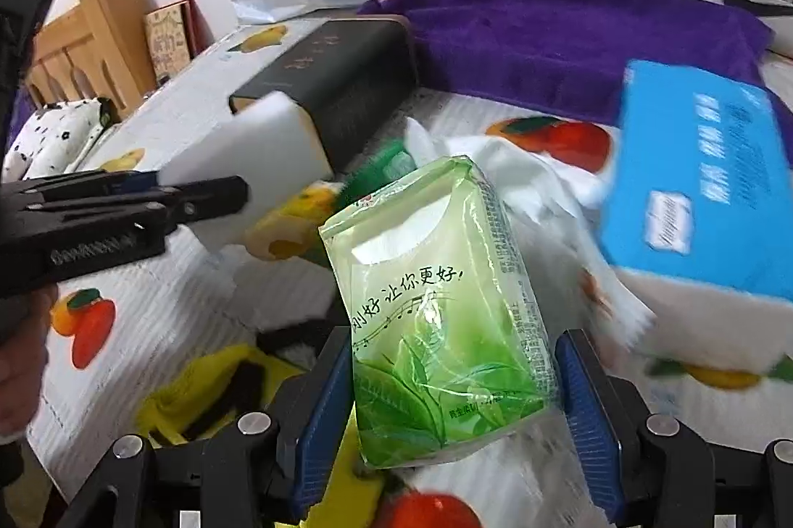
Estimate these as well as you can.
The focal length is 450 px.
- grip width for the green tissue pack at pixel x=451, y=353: 1.8 inches
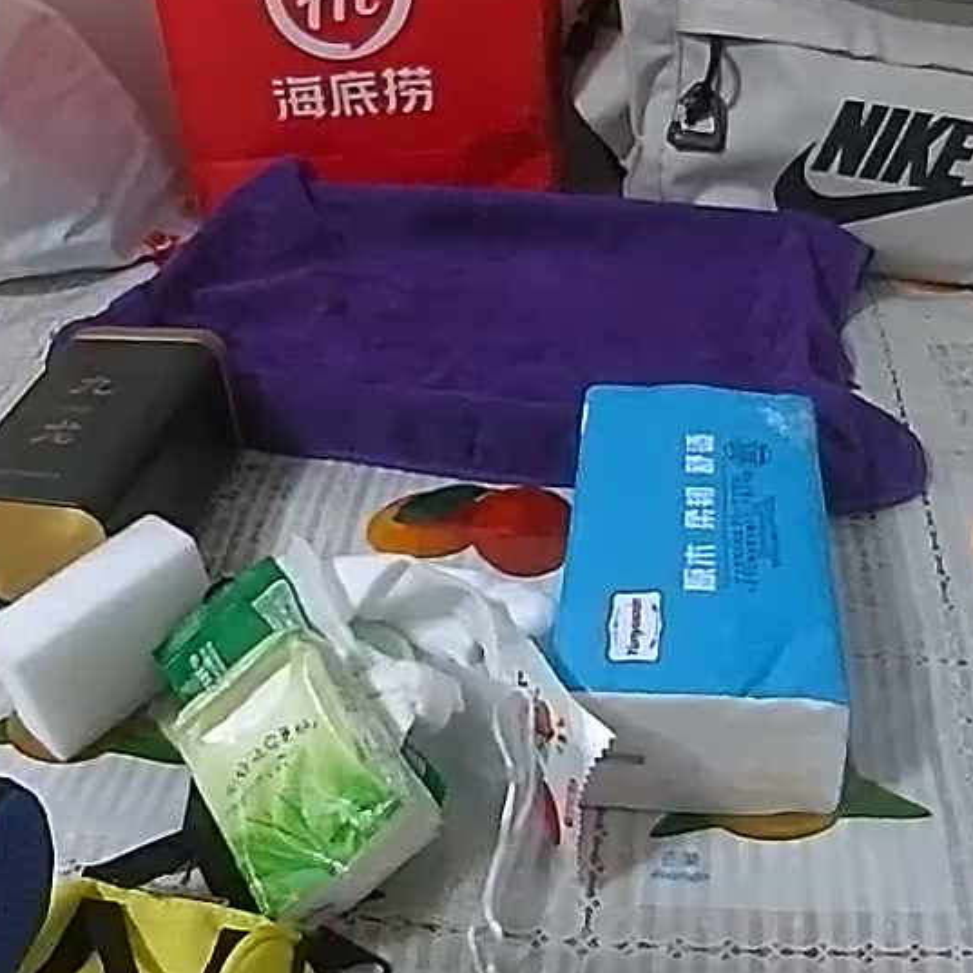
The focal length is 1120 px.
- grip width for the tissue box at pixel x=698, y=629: 3.3 inches
